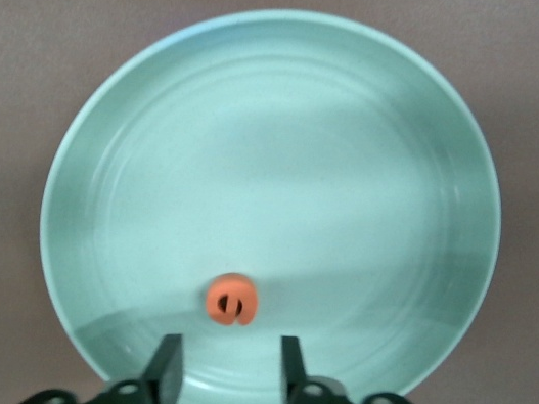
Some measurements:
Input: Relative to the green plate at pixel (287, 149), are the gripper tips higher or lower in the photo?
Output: The gripper tips are lower in the photo.
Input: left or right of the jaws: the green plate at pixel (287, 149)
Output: Right!
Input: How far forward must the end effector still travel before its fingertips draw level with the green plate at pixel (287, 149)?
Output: That'd be 1.0 inches.
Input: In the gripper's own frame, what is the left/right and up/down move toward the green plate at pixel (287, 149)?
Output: Shift 0.9 inches right and 3.4 inches up.
